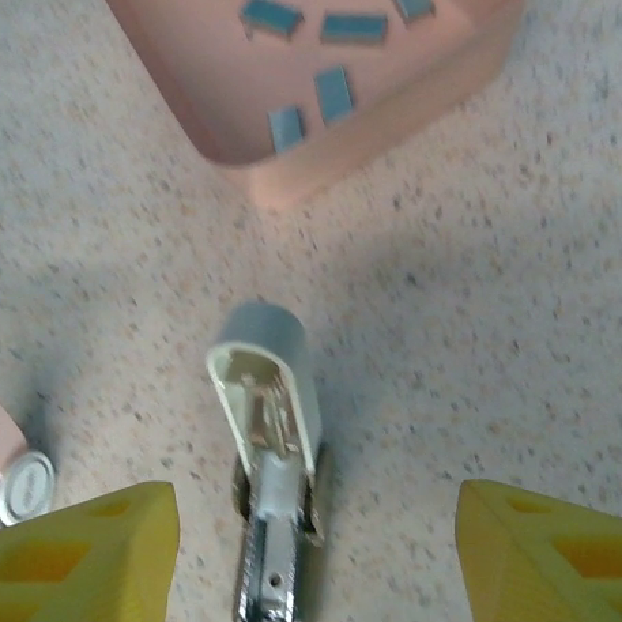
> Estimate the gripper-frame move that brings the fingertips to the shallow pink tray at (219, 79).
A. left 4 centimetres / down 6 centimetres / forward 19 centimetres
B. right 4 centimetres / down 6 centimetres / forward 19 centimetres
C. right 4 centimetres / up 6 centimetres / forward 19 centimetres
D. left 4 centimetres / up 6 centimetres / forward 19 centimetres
D. left 4 centimetres / up 6 centimetres / forward 19 centimetres
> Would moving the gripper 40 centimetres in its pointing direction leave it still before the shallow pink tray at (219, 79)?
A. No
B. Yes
A. No
